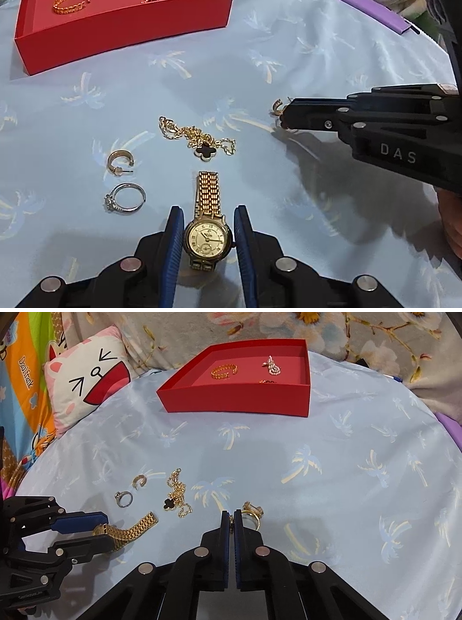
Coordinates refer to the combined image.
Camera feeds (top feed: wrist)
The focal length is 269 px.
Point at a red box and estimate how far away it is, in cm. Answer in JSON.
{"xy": [120, 34], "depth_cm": 25.0}
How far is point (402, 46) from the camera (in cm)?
39.9
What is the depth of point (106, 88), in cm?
22.0
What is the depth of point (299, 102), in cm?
18.0
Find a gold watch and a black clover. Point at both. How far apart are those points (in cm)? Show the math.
Gold watch: at (208, 236), depth ~ 11.0 cm
Black clover: at (196, 136), depth ~ 19.1 cm
Gap in the image plane ~ 4.5 cm
Depth gap = 19.1 - 11.0 = 8.1 cm
Total distance = sqrt(gap in the image plane**2 + depth gap**2) = sqrt(4.5**2 + 8.1**2) = 9.3 cm
